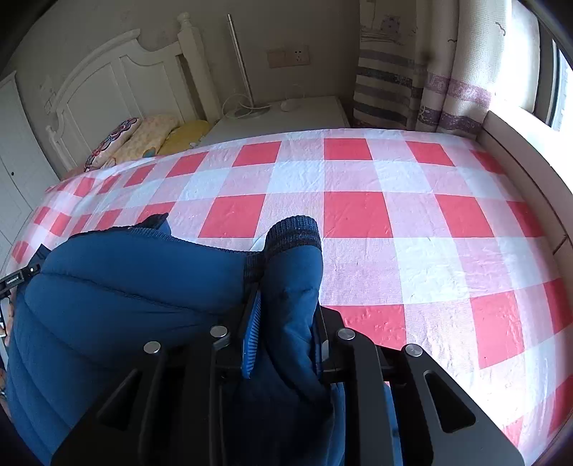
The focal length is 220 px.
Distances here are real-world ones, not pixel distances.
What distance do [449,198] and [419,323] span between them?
13.8 centimetres

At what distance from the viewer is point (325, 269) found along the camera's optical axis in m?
0.159

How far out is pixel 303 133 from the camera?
0.950 feet

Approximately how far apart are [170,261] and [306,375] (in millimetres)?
108

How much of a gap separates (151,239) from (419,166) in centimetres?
27.4

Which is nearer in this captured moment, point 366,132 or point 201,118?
point 366,132

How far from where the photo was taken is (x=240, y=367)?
0.063 m

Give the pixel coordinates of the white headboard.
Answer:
[118,82]

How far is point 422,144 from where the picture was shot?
0.798 feet

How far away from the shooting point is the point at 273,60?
689 millimetres

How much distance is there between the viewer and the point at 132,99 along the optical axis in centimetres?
75.4

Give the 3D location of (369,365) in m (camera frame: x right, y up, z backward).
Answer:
(0.026, -0.041, -0.060)

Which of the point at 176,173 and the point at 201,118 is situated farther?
the point at 201,118

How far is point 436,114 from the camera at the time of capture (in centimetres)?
25.2

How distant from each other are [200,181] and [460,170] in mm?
328

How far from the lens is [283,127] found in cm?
64.3

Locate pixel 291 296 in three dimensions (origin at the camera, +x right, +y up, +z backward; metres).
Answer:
(0.001, -0.025, -0.096)

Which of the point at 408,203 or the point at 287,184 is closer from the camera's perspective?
the point at 408,203
